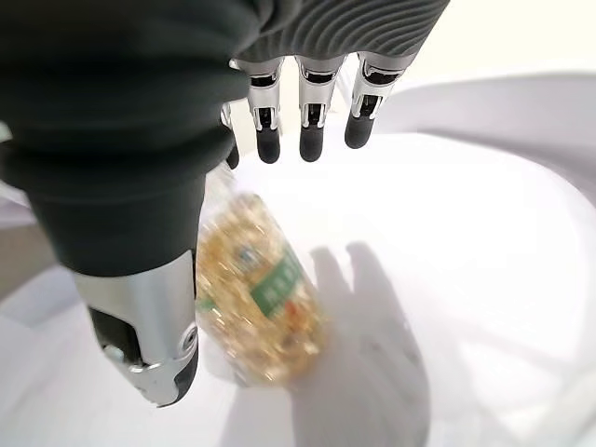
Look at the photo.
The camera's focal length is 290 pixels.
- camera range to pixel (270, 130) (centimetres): 14
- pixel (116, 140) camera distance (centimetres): 4
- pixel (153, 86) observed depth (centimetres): 4
